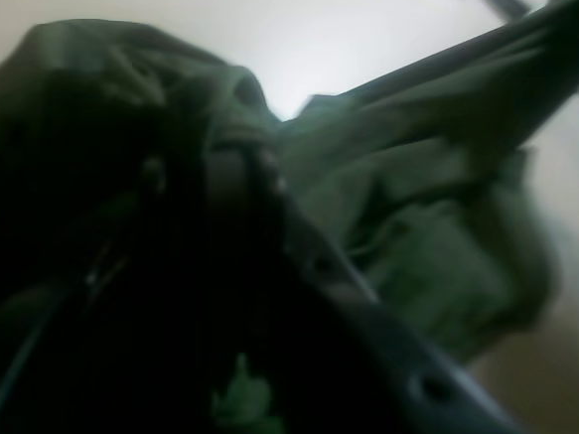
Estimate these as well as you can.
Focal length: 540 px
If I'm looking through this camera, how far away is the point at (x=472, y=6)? 684 millimetres or so.
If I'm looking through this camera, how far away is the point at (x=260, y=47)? 385 millimetres or so.
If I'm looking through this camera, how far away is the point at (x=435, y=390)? 67 millimetres or so.
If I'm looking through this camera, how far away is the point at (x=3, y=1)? 272 millimetres or so.
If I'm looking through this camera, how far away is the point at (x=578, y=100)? 695 millimetres or so.
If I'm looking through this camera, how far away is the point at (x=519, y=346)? 355 millimetres or so.
